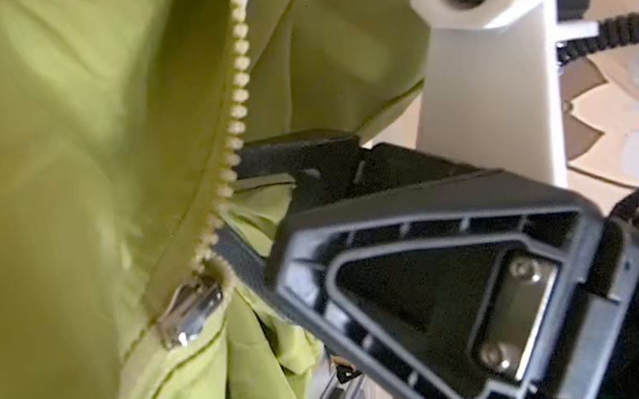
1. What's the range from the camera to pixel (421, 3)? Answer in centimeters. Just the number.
20.8
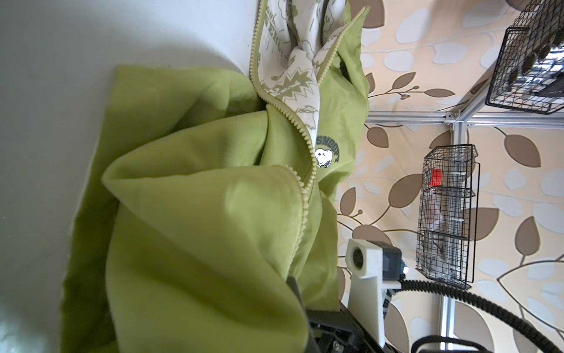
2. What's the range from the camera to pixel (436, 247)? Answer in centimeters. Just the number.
56.1
